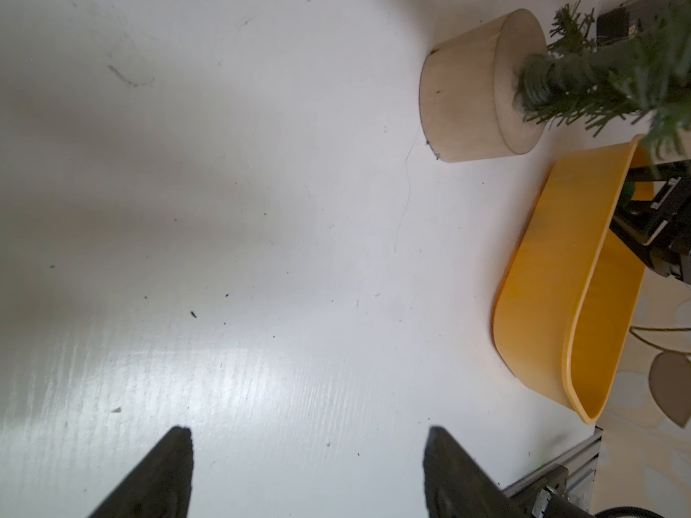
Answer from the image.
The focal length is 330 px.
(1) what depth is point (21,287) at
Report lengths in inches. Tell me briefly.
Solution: The camera is 3.9 in from point (21,287).
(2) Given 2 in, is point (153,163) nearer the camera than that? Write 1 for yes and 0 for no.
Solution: 0
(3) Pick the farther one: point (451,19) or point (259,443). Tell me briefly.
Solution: Point (451,19).
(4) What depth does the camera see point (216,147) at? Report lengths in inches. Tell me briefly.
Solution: Roughly 5.4 in from the viewpoint.
